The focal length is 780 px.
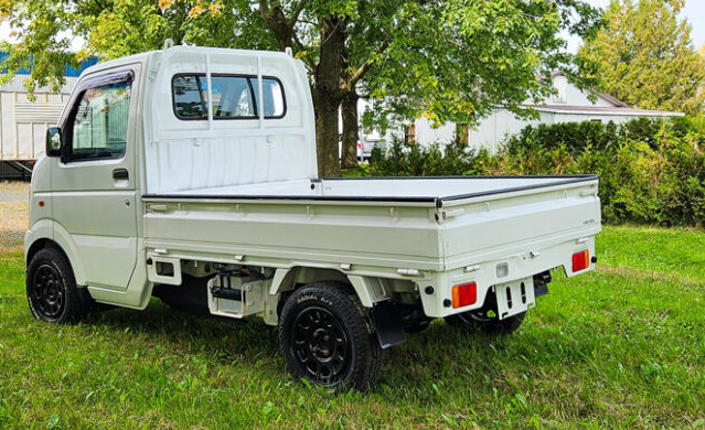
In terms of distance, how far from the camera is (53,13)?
1347 cm

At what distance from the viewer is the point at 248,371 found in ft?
18.0

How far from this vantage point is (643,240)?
1201 centimetres

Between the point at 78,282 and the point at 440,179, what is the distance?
3289 mm

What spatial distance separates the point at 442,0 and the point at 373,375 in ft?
32.7

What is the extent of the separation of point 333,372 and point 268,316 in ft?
2.38

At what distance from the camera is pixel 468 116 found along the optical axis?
46.4ft

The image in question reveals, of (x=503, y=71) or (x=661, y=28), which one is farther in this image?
(x=661, y=28)

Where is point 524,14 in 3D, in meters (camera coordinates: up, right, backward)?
(3.08, 2.64, -11.97)

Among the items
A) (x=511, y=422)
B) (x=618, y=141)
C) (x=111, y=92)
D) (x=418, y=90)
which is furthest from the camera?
(x=618, y=141)

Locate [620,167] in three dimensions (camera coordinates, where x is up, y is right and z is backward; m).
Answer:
(0.85, 4.72, -13.88)

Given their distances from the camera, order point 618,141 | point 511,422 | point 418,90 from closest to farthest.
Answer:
point 511,422
point 418,90
point 618,141

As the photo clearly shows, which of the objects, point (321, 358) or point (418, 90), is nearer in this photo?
point (321, 358)

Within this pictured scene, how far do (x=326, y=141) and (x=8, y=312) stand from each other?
8.49m

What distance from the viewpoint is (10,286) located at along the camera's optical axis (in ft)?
28.7

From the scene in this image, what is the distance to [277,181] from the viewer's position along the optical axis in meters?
6.93

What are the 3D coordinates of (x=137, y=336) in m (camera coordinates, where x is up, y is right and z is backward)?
(-1.03, -1.82, -6.58)

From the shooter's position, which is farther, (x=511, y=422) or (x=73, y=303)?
(x=73, y=303)

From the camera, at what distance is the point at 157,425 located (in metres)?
4.47

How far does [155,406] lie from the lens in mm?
4728

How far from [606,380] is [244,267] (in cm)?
252

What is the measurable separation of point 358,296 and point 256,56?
283 centimetres

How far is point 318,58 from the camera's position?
54.7 feet
